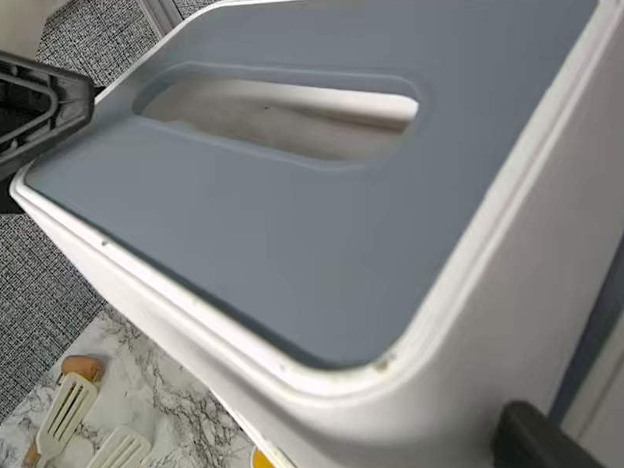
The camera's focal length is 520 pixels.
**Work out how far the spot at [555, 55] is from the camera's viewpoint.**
The spot at [555, 55] lies at roughly 11.8 cm from the camera.

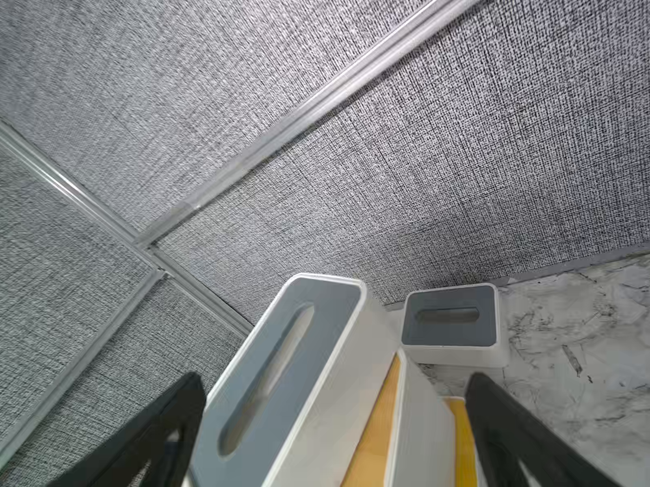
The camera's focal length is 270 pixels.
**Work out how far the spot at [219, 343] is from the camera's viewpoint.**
The spot at [219, 343] lies at roughly 90.0 cm from the camera.

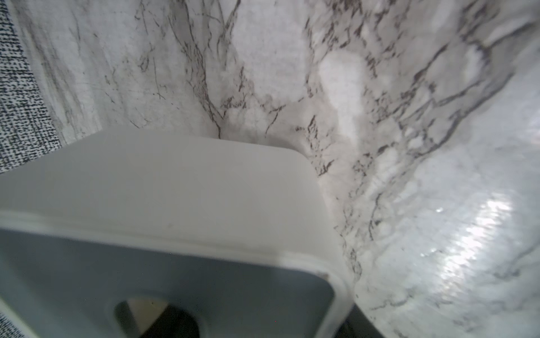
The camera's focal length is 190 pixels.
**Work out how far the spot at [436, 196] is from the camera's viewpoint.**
The spot at [436, 196] lies at roughly 9.0 cm from the camera.

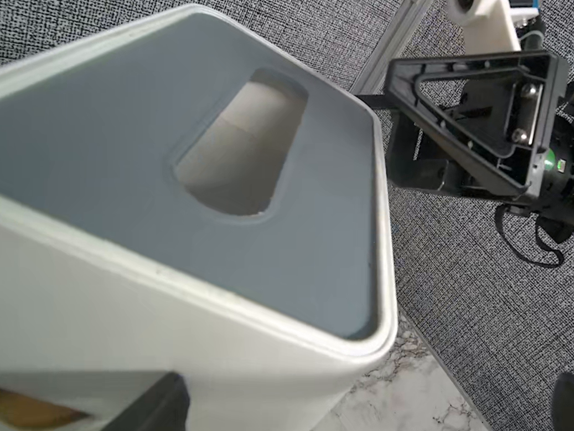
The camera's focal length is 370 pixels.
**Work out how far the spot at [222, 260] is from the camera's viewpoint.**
The spot at [222, 260] lies at roughly 10.0 cm from the camera.

